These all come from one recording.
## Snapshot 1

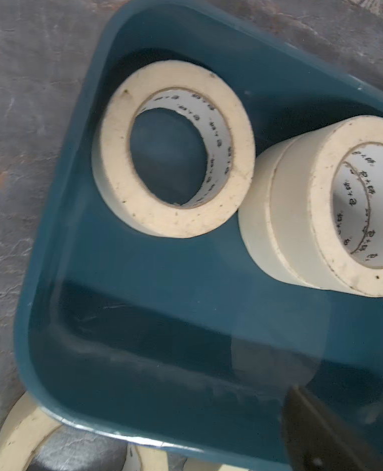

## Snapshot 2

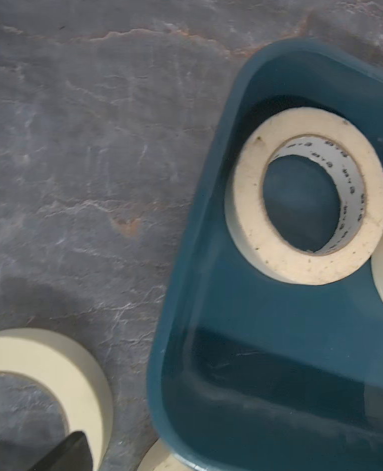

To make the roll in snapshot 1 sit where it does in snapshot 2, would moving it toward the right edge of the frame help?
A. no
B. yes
B
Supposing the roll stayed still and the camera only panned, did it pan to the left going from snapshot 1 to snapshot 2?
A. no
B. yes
B
